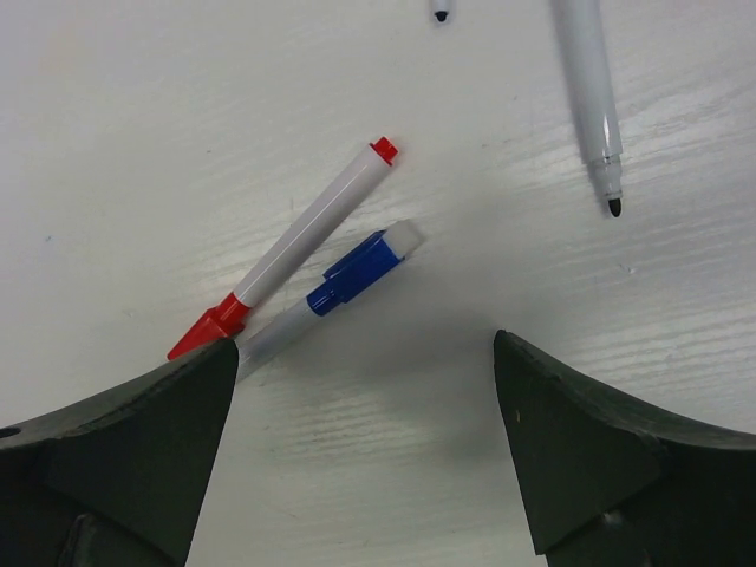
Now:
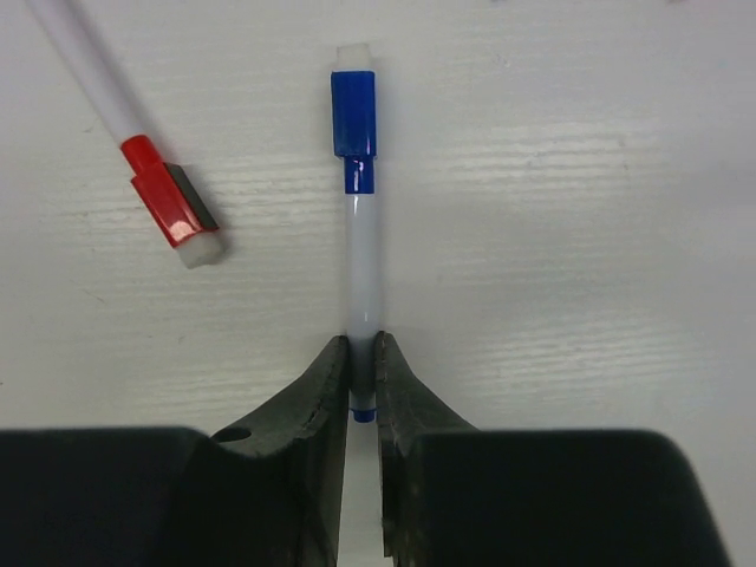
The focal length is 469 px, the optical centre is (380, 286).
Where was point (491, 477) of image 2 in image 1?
on the gripper
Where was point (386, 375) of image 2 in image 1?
on the gripper
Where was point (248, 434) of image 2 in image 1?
on the gripper
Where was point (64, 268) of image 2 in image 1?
[263, 494]
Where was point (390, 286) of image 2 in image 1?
hidden
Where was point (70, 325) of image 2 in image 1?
[274, 538]
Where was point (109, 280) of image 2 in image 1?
[300, 500]
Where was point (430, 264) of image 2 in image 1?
hidden
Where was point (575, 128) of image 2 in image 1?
[713, 317]
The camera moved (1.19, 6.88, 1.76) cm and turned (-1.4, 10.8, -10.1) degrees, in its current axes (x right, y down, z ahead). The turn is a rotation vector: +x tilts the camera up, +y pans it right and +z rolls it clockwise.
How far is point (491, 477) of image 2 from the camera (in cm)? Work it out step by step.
Match in image 1: it moves with the camera, so can't triangulate
Depth ≈ 3.2 cm
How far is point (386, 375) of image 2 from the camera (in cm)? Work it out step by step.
Match in image 1: it moves with the camera, so can't triangulate
Depth ≈ 10.6 cm
